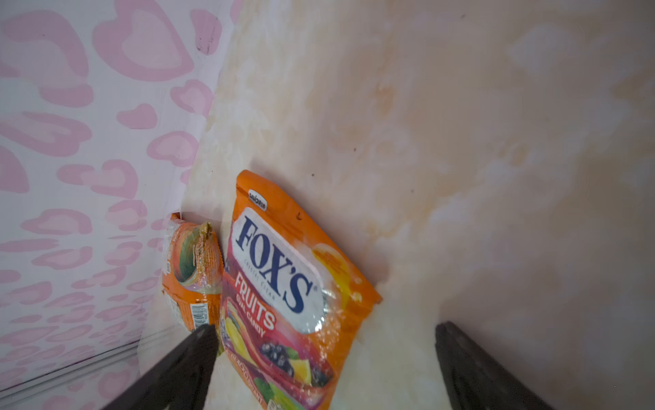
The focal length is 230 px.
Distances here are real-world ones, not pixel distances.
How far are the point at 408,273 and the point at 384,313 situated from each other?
2.5 centimetres

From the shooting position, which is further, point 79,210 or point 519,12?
point 79,210

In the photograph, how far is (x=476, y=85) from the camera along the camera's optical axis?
0.086m

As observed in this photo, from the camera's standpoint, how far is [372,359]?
12.3cm

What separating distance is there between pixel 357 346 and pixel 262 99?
17.7 centimetres

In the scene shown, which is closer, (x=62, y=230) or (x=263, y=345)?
(x=263, y=345)

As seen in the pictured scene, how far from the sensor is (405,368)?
111 millimetres

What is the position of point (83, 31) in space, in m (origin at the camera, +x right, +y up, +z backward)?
(-0.201, 0.136, -0.189)

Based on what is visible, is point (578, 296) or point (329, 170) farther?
point (329, 170)

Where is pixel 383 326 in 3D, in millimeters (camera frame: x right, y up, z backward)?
(30, -58, -118)

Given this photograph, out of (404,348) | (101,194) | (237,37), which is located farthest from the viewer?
(101,194)

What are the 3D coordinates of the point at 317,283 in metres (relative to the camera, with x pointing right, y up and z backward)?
(-0.004, -0.036, -0.114)

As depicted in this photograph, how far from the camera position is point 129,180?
1.029 ft

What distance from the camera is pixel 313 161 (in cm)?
14.7

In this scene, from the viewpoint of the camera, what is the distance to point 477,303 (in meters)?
0.089

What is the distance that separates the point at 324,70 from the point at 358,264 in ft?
0.356

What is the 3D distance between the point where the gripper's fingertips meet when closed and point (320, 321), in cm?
2.1

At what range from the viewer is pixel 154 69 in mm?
232

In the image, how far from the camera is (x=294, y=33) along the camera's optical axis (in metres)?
0.153

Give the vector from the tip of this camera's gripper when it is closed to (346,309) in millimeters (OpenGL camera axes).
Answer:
(11, 5, -14)

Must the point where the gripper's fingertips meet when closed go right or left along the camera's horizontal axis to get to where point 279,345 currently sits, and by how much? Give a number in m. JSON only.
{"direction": "left", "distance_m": 0.026}

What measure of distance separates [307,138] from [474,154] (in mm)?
96

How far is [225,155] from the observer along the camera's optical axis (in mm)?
231

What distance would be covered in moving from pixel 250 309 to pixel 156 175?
28.4 cm

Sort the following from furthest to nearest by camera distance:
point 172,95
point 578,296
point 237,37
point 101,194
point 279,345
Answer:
point 101,194, point 172,95, point 237,37, point 279,345, point 578,296

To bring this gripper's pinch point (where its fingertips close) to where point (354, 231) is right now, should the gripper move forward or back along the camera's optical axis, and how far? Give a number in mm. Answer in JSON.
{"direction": "forward", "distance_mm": 33}

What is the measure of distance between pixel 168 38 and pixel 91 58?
66 mm
